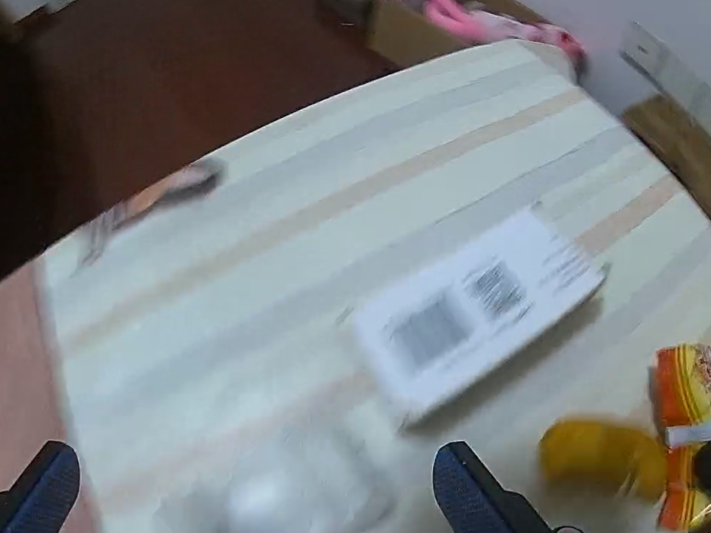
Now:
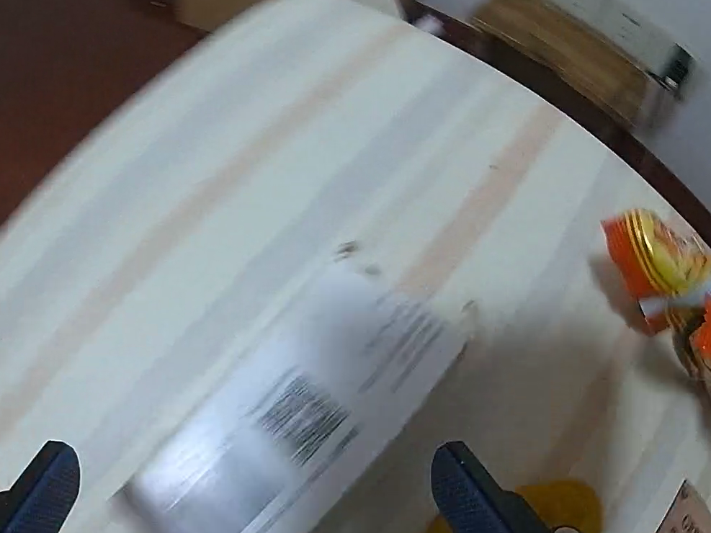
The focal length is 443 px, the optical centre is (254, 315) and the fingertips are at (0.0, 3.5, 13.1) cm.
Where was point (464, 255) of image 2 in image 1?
[606, 247]
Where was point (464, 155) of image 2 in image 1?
[614, 188]
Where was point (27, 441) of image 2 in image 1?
[222, 295]
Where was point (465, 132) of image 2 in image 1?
[617, 174]
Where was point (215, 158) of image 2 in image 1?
[442, 136]
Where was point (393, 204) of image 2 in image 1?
[564, 201]
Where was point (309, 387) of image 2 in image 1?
[505, 270]
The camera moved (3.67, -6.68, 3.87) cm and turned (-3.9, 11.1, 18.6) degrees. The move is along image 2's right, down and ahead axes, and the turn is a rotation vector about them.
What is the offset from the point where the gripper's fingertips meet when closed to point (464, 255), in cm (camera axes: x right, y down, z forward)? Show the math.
Same point in image 1: (606, 247)
Lens distortion: too large to triangulate
Depth ≈ 14.7 cm
Right of the camera ≈ 7.6 cm
Down from the camera ≈ -2.2 cm
From the fingertips = (right, down, depth) − fingertips = (7.6, -2.2, 14.7) − (0.0, 3.5, 13.1) = (7.6, -5.7, 1.6) cm
Would the fingertips close on that exact spot? no
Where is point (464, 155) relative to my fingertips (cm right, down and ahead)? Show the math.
Same point in image 1: (614, 188)
Lens distortion: too large to triangulate
Depth ≈ 15.7 cm
Right of the camera ≈ 8.5 cm
Down from the camera ≈ -6.5 cm
From the fingertips = (right, down, depth) − fingertips = (8.5, -6.5, 15.7) − (0.0, 3.5, 13.1) = (8.5, -10.0, 2.6) cm
Would the fingertips close on that exact spot? no
